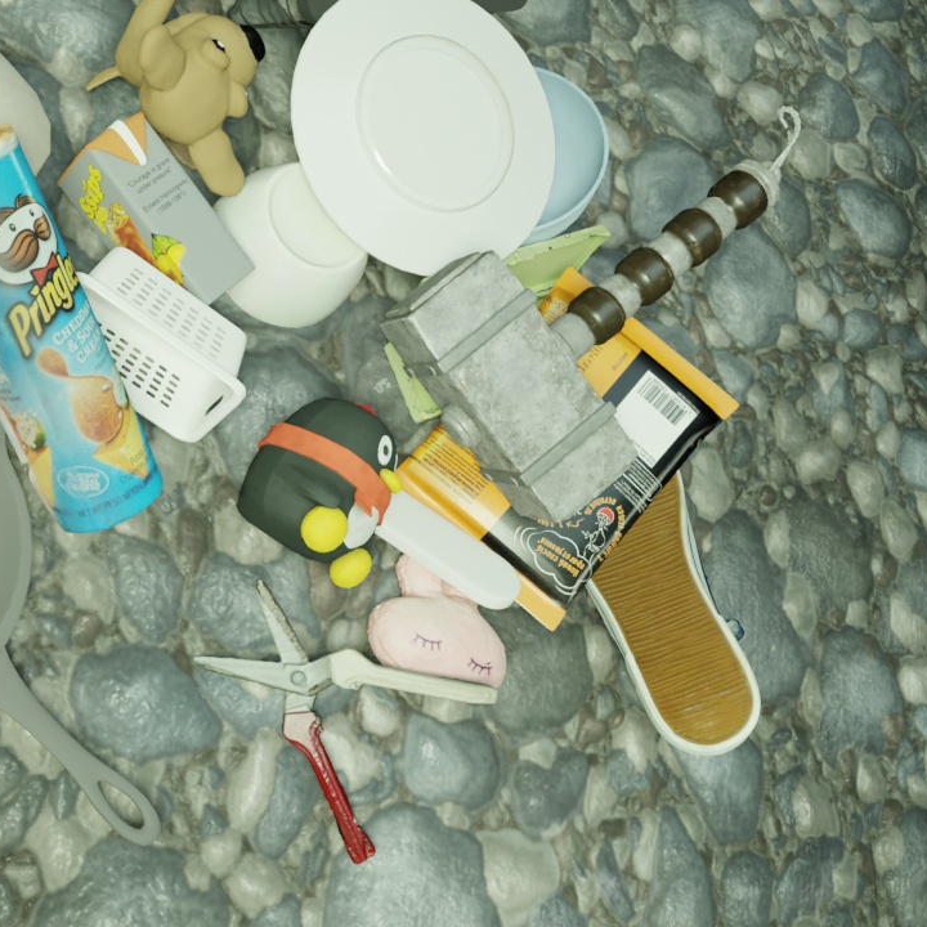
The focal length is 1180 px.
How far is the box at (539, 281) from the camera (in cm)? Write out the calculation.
Opposite edges: (602, 225), (414, 421)
Actual size ≈ 20.8 cm
Size in pixels = √((602 − 414)² + (421 − 225)²) = 272 px
Distance from the camera = focal length × actual size ÷ size in pixels = 1180 × 20.8 ÷ 272 = 90.2 cm
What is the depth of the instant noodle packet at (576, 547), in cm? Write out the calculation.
Opposite edges: (709, 377), (521, 607)
Actual size ≈ 21.6 cm
Size in pixels = √((709 − 521)² + (607 − 377)²) = 297 px
Distance from the camera = focal length × actual size ÷ size in pixels = 1180 × 21.6 ÷ 297 = 85.8 cm
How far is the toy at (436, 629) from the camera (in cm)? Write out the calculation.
Opposite edges: (374, 608), (504, 677)
Actual size ≈ 10.2 cm
Size in pixels = √((504 − 374)² + (677 − 608)²) = 147 px
Distance from the camera = focal length × actual size ÷ size in pixels = 1180 × 10.2 ÷ 147 = 81.9 cm
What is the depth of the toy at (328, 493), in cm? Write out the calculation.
Opposite edges: (356, 403), (298, 554)
Actual size ≈ 10.6 cm
Size in pixels = √((356 − 298)² + (554 − 403)²) = 162 px
Distance from the camera = focal length × actual size ÷ size in pixels = 1180 × 10.6 ÷ 162 = 77.2 cm
